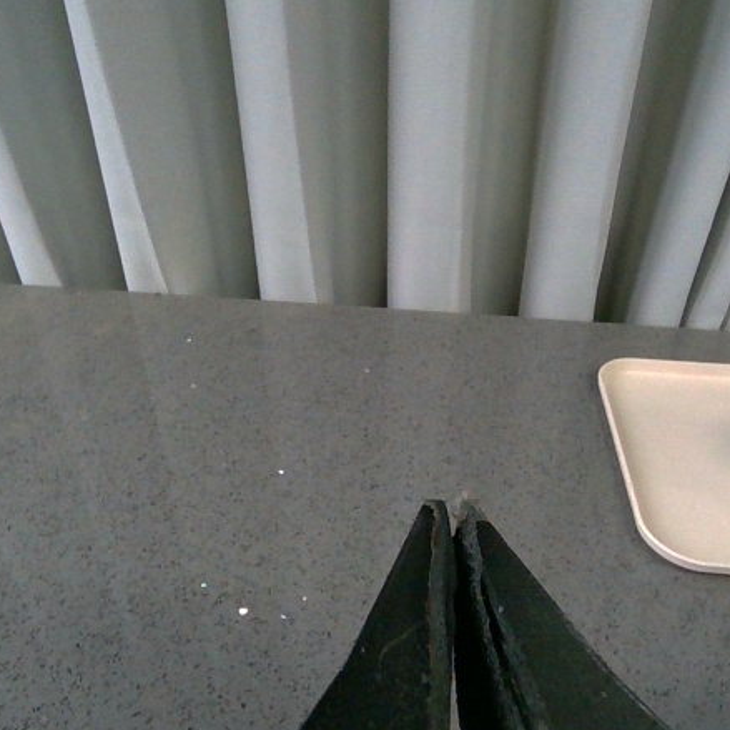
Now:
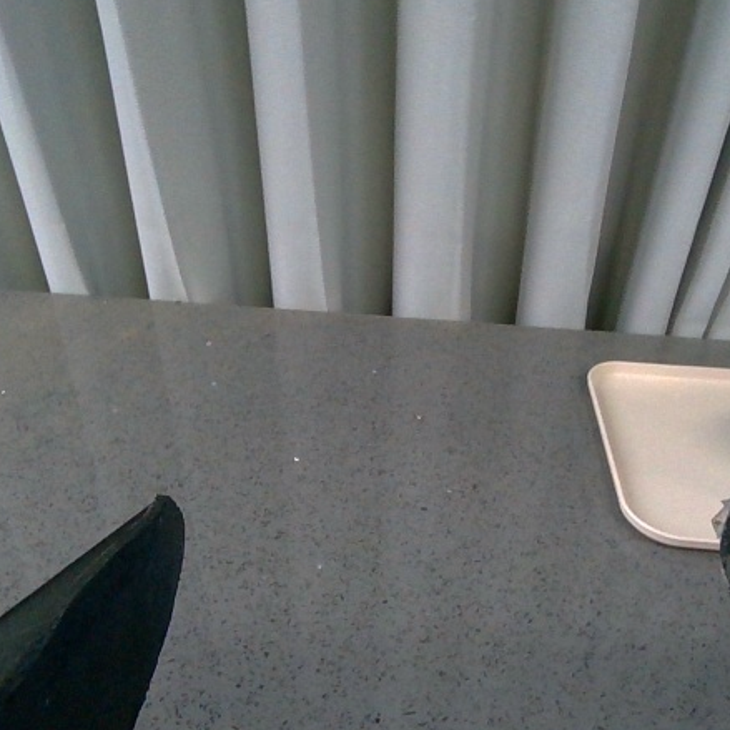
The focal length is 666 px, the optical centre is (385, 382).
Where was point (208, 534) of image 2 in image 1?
[182, 561]
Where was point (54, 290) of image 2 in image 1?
[24, 281]
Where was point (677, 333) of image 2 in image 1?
[693, 324]
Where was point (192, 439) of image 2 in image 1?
[167, 450]
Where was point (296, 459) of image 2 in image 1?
[281, 472]
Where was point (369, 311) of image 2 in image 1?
[362, 302]
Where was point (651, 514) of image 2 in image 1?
[670, 534]
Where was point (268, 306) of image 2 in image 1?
[254, 298]
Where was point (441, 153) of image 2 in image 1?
[438, 133]
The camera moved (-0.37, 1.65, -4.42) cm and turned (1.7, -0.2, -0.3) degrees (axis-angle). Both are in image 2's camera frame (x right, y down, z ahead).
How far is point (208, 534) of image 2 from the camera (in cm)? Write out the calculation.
Same point in image 1: (182, 561)
Lens distortion: small
Corrected for the turn = (182, 561) rotated by (-1.7, 0.2, 0.3) degrees = (182, 581)
Disparity in y = 581 − 534 = 47 px
Pixels from centre = 581 − 382 = 199 px
Depth = (focal length × move down − pixels from centre × move ahead) / disparity = (666 × 1.65 − 199 × (-4.42)) / 47 = (1098.9 − (-879.58)) / 47 = 1978.48 / 47 = 42.1 cm
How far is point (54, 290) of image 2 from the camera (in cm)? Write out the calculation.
Same point in image 1: (24, 281)
Lens distortion: small
Corrected for the turn = (24, 281) rotated by (-1.7, 0.2, 0.3) degrees = (29, 299)
Disparity in x = 29 − 54 = -25 px
Pixels from centre = 29 − 385 = -356 px
Depth = (focal length × move right − pixels from centre × move ahead) / disparity = (666 × (-0.37) − (-356) × (-4.42)) / (-25) = (-246.42 − 1573.52) / (-25) = -1819.94 / (-25) = 72.8 cm
